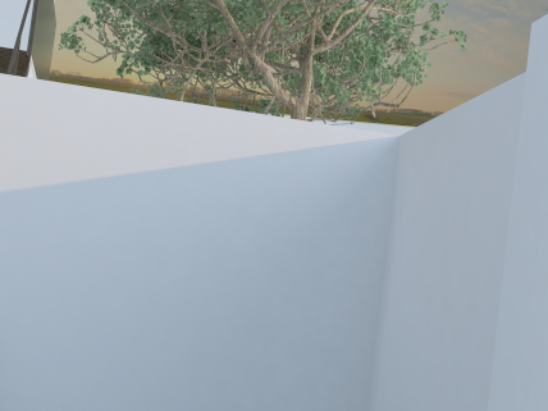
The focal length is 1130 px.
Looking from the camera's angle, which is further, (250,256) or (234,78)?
(234,78)

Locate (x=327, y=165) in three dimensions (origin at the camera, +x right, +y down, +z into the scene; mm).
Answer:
(361, -266, 7671)

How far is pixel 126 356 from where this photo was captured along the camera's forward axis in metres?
7.36

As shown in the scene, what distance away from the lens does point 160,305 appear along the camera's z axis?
7.42 metres

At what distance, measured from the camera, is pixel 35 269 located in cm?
730

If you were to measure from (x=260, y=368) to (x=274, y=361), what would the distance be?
0.10 m

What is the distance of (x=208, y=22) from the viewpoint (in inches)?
423

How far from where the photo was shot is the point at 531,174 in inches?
176

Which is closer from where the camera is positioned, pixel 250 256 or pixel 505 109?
pixel 505 109

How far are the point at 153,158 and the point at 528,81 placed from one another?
337 cm

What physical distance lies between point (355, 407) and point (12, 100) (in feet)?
9.97

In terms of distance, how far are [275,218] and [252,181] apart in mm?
292

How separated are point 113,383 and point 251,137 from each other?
1.86 metres

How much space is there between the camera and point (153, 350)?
739 centimetres

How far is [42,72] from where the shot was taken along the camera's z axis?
11908 mm

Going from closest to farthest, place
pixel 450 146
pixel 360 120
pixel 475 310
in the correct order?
1. pixel 475 310
2. pixel 450 146
3. pixel 360 120

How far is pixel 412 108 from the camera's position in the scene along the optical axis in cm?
2117

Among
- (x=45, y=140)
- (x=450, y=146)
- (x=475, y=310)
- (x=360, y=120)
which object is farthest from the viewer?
(x=360, y=120)

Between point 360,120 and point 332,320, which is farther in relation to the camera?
point 360,120

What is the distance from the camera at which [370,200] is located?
7702mm

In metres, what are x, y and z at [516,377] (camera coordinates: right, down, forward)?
(0.93, 0.66, 4.31)

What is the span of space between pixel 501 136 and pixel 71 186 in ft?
9.74

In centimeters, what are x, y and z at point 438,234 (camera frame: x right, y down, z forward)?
(96, 17, 657)
